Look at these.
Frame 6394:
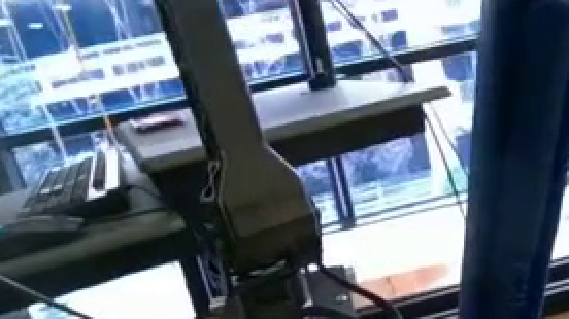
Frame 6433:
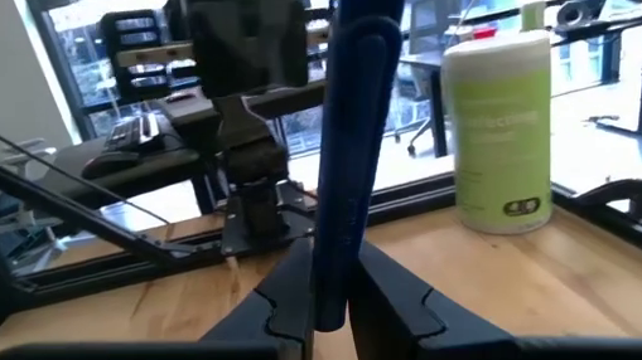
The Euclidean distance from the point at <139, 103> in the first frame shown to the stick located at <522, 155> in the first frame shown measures 138.4 inches.
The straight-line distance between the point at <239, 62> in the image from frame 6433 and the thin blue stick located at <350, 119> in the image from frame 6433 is 7.6 inches.
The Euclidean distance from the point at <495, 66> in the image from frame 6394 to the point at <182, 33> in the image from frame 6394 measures 18.1 inches.
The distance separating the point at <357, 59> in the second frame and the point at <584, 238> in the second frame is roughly 18.9 inches.
